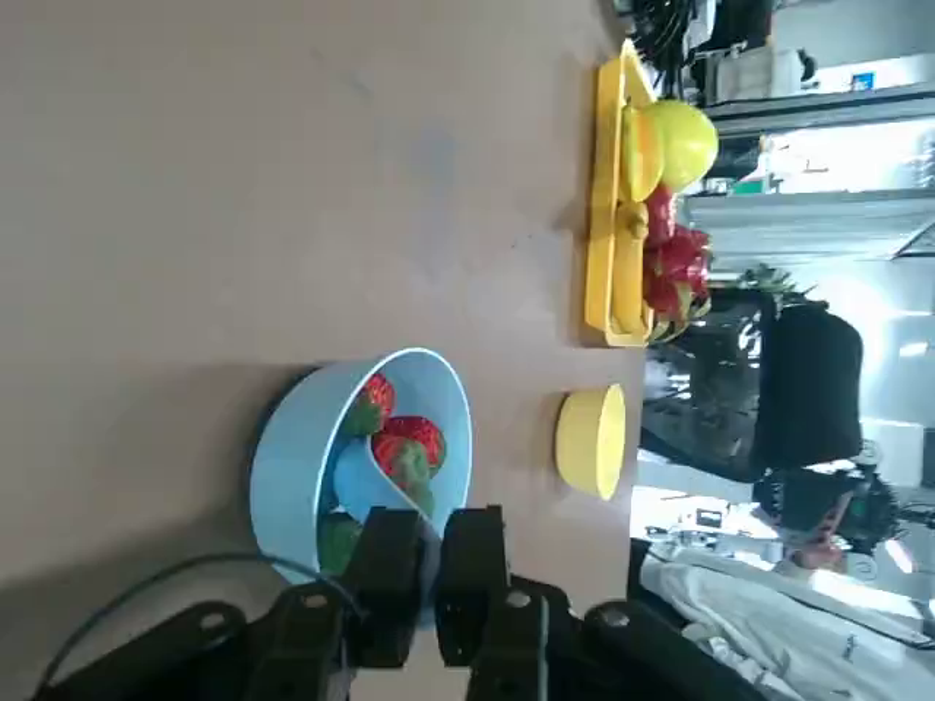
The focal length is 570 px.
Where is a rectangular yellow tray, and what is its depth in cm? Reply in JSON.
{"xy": [621, 76], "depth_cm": 59.5}
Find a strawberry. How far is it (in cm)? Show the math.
Position in the image: (371, 408)
Endpoints: (356, 434), (387, 380)
Span in the image = sqrt((387 - 356)^2 + (434 - 380)^2) = 62 px
Physical span: about 2.7 cm
Depth = focal length * physical span / span in the image = 570 * 2.7 / 62 = 24.8 cm
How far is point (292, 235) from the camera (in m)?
0.24
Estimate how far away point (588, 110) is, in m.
0.59
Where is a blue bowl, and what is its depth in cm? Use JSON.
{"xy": [297, 459], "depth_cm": 20.1}
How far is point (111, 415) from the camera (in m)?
0.18
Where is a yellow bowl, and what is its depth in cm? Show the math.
Position in the image: (592, 419)
Endpoints: (590, 390), (590, 492)
Span in the image = 492 - 390 = 102 px
Physical span: about 9.9 cm
Depth = focal length * physical span / span in the image = 570 * 9.9 / 102 = 55.3 cm
